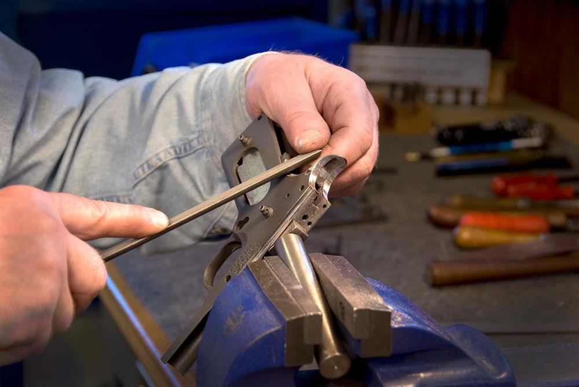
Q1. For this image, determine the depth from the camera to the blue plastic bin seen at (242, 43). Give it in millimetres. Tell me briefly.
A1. 1406mm, roughly.

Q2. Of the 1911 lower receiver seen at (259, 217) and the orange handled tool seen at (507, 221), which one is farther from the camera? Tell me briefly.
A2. The orange handled tool sits farther back.

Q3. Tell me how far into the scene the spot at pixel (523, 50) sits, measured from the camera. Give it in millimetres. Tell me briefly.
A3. That's 1710mm.

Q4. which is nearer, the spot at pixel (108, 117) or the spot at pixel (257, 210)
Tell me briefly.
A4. The closer one is the spot at pixel (257, 210).

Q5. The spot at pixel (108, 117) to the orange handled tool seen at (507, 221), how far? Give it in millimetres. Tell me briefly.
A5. approx 459mm

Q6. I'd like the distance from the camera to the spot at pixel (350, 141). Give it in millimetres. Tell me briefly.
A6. I'd estimate 806mm.

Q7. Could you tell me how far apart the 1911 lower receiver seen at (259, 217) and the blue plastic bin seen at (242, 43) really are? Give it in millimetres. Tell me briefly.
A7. About 672mm.

